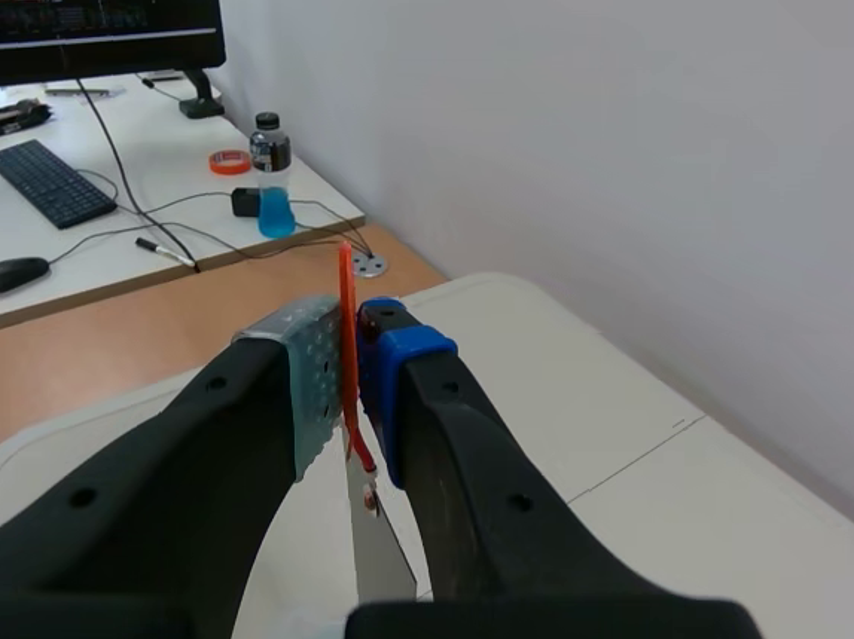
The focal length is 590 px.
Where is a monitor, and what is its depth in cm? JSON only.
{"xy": [9, 18], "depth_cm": 107.9}
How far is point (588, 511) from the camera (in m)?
0.440
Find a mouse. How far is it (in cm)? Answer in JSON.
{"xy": [6, 275], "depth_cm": 89.8}
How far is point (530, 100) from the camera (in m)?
0.743
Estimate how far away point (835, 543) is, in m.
0.432
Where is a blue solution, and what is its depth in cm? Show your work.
Pixel: (277, 223)
Endpoints: (276, 187), (276, 237)
Size in the image = 237 − 187 = 50 px
Physical size ≈ 8.9 cm
Distance = focal length × physical size ÷ size in the image = 590 × 8.9 ÷ 50 = 105.0 cm
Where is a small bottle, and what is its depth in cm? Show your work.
Pixel: (271, 152)
Endpoints: (268, 113), (275, 236)
Size in the image = √((275 − 268)² + (236 − 113)²) = 123 px
Physical size ≈ 22.0 cm
Distance = focal length × physical size ÷ size in the image = 590 × 22.0 ÷ 123 = 105.5 cm
